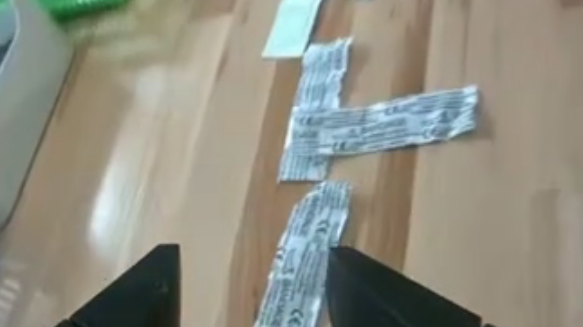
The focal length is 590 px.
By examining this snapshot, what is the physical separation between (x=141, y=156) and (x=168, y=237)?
0.223 feet

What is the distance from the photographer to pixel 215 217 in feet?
1.04

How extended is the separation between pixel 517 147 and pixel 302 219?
9.9 cm

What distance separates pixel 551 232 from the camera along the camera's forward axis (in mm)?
245

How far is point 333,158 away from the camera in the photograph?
0.997 ft

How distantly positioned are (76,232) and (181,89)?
115mm

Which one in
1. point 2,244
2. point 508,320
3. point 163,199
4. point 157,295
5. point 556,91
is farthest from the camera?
point 2,244

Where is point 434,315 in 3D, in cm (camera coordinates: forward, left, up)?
(7.9, -1.8, -2.0)

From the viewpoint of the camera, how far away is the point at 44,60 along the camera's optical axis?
0.42 metres

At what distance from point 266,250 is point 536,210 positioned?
12.0cm

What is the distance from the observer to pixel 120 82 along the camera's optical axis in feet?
1.35

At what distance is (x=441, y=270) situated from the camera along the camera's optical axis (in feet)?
0.83

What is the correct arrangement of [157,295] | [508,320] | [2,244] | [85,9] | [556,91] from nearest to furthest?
[157,295] → [508,320] → [556,91] → [2,244] → [85,9]

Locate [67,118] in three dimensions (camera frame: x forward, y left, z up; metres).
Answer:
(0.420, 0.168, 0.034)

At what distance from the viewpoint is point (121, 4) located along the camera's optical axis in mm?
461

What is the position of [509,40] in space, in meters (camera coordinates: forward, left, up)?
(0.296, -0.101, 0.058)

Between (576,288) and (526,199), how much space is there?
0.04 metres

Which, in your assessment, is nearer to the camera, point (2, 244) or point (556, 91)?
point (556, 91)

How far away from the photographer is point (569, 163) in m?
0.26

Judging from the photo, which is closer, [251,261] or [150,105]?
[251,261]

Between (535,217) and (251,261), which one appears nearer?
(535,217)

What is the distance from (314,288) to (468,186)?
80mm

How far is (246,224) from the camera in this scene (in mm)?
306
